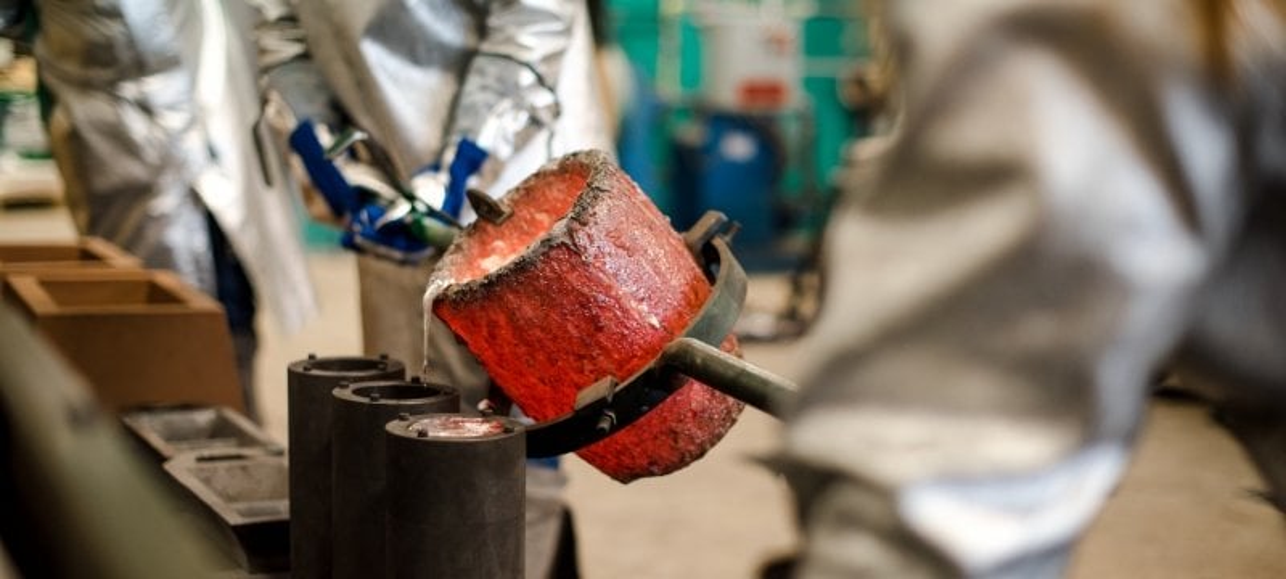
[request] Determine the length of the mold opening at pixel column 401, row 391. [centimetres]
[reply] 12 cm
